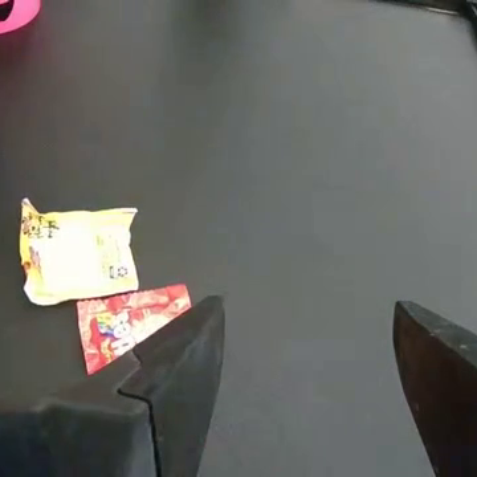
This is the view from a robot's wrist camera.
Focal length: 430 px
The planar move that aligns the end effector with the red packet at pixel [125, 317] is 10.9 centimeters to the left and 9.1 centimeters down.
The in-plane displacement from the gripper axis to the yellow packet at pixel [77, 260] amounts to 14.3 centimeters to the left and 5.7 centimeters down.
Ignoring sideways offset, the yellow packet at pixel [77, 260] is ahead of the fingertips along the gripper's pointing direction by 16.8 centimeters.
